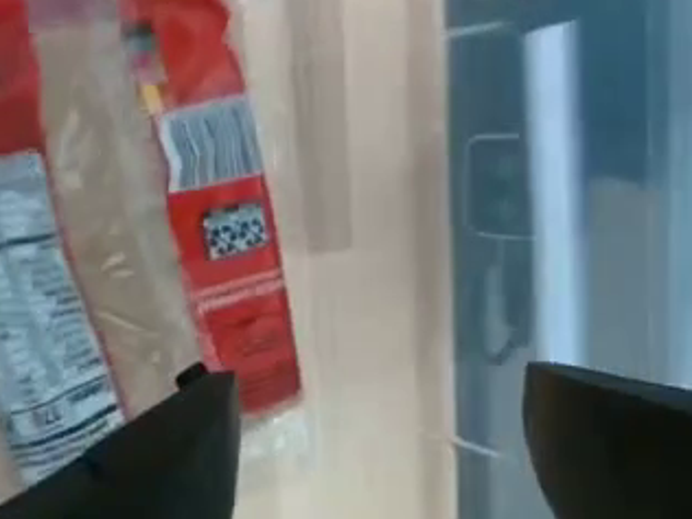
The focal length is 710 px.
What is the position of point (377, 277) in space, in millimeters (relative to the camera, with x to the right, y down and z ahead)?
(14, 8, 318)

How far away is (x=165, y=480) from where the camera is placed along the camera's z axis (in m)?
0.07

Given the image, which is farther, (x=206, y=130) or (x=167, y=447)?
(x=206, y=130)

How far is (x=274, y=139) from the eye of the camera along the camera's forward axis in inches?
11.21

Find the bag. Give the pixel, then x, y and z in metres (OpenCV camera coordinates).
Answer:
(82, 224), at (-0.090, -0.012, 0.237)

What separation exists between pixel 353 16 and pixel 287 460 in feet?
0.62

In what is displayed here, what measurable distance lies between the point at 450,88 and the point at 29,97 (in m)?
0.19

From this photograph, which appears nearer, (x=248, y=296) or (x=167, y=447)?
(x=167, y=447)

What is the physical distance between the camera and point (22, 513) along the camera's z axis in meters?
0.06

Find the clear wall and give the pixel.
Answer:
(570,204)

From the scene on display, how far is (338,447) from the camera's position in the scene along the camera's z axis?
30.9 cm

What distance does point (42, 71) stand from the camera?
22.6 cm

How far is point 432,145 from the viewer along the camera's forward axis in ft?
1.10

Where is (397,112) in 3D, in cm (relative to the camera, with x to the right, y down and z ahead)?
(2.3, -6.6, 32.1)

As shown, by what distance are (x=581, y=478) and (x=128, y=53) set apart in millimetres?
211

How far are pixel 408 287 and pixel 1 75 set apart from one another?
19.0 centimetres

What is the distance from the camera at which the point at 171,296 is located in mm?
257

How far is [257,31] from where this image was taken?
27.7cm
